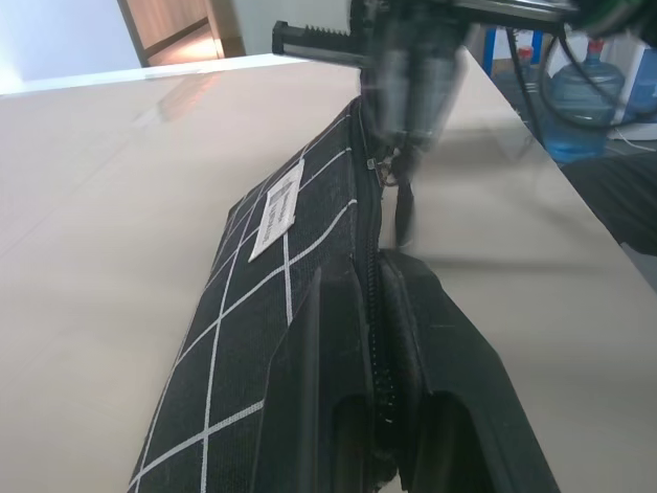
Question: If you measured straight from pixel (x=599, y=36) to the small white label at (x=276, y=203) with a ruler, what would you get?
Answer: 0.20m

Question: Which has the larger depth value, pixel (x=107, y=157) or the small white label at (x=276, y=203)?
Answer: pixel (x=107, y=157)

Question: Along the viewing direction, how far away is pixel (x=293, y=288)?
Answer: 0.13m

Question: What is the distance between the camera and pixel (x=184, y=461)?
Answer: 0.12m

Question: Is pixel (x=254, y=191) further back in the scene than pixel (x=134, y=191)?
Answer: no

Question: Pixel (x=599, y=36) is how far from the camera?
Answer: 0.22m

Question: Pixel (x=478, y=265) is how far from the camera?
Answer: 0.22m

